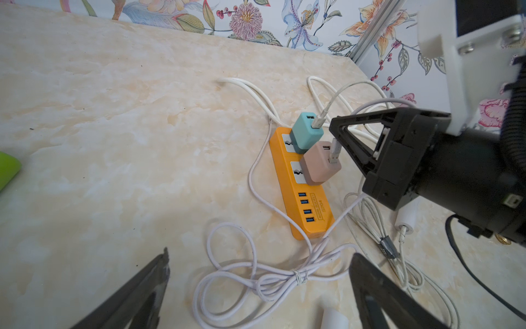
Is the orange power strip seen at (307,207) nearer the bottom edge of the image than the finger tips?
No.
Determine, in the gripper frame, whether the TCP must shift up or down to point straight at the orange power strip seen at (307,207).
Move down.
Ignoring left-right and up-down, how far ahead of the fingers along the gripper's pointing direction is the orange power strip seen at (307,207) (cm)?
11.9 cm or so.
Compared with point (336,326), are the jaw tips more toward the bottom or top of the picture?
The jaw tips are nearer the top of the picture than point (336,326).
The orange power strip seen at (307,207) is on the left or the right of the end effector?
Right for the orange power strip seen at (307,207).
